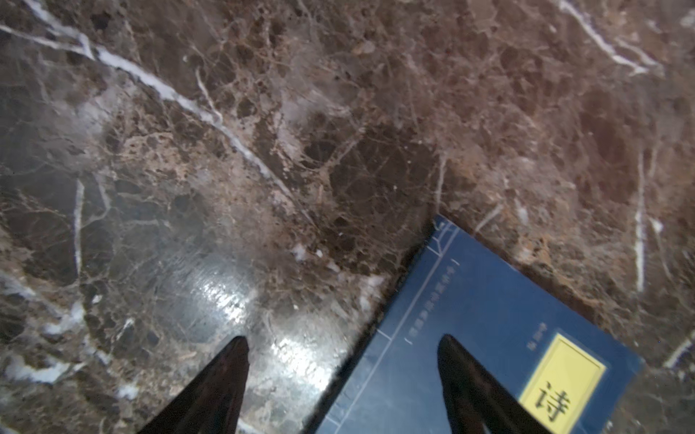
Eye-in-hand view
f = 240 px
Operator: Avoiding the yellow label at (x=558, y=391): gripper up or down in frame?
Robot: up
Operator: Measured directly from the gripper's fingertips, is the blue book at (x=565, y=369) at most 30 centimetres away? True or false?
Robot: true
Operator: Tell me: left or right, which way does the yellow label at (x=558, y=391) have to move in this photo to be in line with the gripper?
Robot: left
